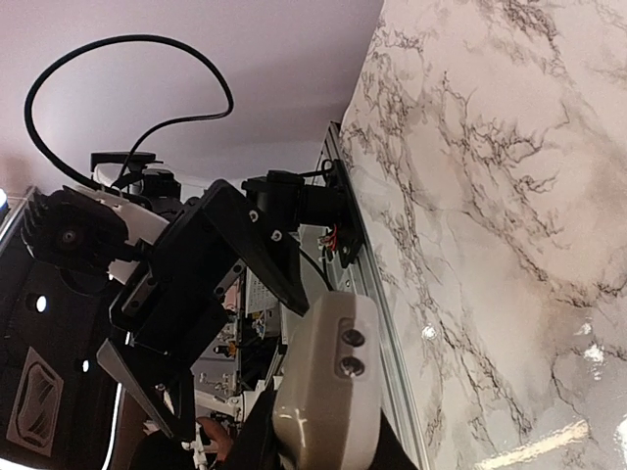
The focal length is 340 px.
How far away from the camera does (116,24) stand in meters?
0.45

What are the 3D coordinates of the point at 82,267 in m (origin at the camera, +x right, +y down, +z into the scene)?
(-0.113, 0.018, 0.145)

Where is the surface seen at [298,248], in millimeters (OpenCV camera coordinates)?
(-5, 9, 205)

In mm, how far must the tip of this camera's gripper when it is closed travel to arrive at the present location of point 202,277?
130

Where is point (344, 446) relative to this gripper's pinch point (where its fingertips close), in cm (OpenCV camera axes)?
(0.5, -1.0, -3.8)

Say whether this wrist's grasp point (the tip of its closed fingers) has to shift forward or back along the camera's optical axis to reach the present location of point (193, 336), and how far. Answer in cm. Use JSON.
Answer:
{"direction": "forward", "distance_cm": 11.6}

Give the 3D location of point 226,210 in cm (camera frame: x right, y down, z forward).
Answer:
(-4.1, -1.2, 17.1)

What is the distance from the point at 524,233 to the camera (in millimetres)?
185

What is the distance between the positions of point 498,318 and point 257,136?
0.58 m

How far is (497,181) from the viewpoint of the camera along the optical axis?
214 millimetres

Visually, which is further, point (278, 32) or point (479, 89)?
point (278, 32)

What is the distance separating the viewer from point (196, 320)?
209 mm

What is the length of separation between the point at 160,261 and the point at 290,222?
31.9 centimetres

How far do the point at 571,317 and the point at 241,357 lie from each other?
3289 mm

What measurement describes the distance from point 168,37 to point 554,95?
22.68 inches

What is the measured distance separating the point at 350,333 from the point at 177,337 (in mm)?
171

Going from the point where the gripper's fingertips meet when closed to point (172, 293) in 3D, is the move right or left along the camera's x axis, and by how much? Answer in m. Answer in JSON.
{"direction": "left", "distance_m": 0.084}

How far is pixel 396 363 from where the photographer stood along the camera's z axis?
1.059 ft

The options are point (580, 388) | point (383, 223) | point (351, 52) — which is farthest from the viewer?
point (351, 52)

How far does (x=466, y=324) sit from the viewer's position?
0.23 metres

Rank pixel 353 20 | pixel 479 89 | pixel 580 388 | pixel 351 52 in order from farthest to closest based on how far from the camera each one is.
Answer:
pixel 351 52
pixel 353 20
pixel 479 89
pixel 580 388

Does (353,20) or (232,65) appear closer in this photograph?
(353,20)

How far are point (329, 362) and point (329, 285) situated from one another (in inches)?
19.00

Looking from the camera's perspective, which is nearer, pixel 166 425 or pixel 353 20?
pixel 166 425

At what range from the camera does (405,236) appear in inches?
13.34

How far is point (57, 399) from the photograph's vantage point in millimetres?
2423

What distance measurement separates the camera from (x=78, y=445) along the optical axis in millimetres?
2476
